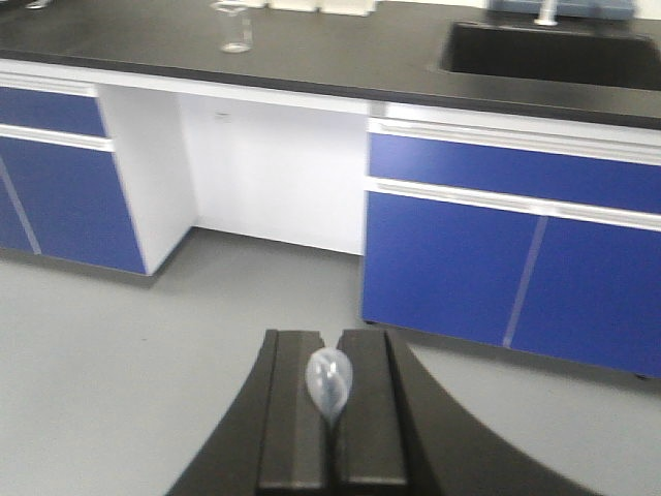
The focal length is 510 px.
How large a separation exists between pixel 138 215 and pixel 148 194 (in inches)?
2.63

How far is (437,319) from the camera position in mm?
1314

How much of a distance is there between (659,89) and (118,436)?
4.716 ft

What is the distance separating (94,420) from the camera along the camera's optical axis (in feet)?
4.02

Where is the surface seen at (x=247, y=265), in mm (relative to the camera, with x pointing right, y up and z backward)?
(-277, -109, -1689)

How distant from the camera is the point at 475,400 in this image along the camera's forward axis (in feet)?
4.17

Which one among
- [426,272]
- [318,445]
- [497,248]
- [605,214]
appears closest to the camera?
[318,445]

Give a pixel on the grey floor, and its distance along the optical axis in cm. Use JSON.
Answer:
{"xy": [156, 352], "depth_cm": 139.7}

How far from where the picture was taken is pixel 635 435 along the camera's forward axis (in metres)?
1.19

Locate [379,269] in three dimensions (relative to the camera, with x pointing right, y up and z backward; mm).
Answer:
(122, -93, -1270)

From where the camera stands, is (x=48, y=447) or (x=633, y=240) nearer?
(x=633, y=240)

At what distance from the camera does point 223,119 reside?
152.9cm

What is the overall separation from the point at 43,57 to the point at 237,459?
1.32 m

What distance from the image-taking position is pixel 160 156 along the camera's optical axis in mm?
1494

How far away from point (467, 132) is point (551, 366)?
71.5 cm

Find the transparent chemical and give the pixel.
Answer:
(328, 379)

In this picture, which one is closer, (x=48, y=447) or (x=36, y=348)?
(x=48, y=447)

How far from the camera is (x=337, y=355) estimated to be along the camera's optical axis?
0.10 metres

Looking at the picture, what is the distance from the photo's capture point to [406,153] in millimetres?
1073
